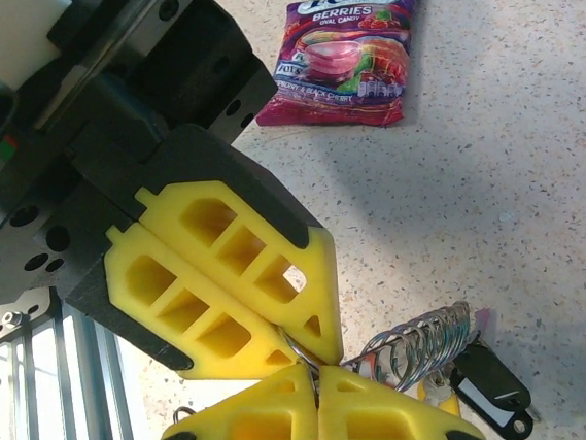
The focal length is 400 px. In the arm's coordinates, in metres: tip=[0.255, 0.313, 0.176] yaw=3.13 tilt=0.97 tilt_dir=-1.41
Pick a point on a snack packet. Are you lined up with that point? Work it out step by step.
Snack packet: pixel (343, 61)
Going straight down, the gripper lands at: (386, 425)
Error right in the picture ~ -0.009 m
Error up in the picture ~ 0.277 m
Picture right, in the arm's axes = (cos(yaw), sin(yaw)) = (cos(3.13), sin(3.13)) = (-1.000, 0.012)
Picture up, in the arm's axes = (-sin(yaw), cos(yaw)) = (-0.012, -1.000)
Move = error right * picture right + error up * picture up = -0.009 * (-1.000, 0.012) + 0.277 * (-0.012, -1.000) = (0.006, -0.277) m
Target = tip + move = (0.255, 0.313) + (0.006, -0.277) = (0.261, 0.036) m
Distance to move = sqrt(0.006**2 + (-0.277)**2) = 0.277 m
Lined up (within 0.02 m)? 0.277 >= 0.02, so no
